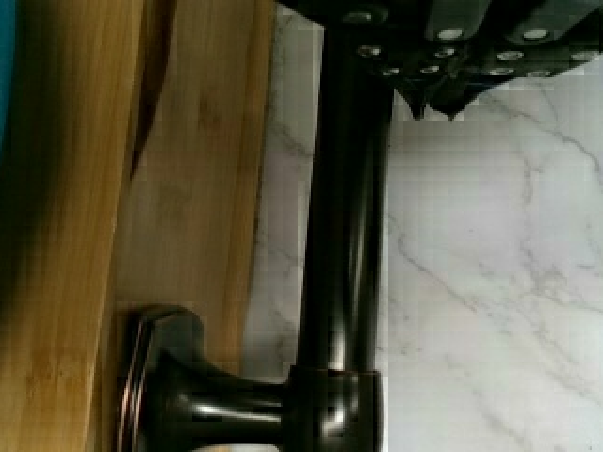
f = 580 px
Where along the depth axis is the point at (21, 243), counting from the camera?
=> 12.6 cm
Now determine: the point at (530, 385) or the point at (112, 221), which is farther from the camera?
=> the point at (530, 385)
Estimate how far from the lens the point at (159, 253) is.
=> 15.1 cm
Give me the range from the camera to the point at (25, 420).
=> 12.1 cm
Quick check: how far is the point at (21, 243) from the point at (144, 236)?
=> 2.7 cm
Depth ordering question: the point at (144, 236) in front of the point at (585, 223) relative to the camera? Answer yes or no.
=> yes
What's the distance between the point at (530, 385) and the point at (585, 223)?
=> 6.6 cm
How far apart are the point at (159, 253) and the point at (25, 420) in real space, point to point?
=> 4.8 cm
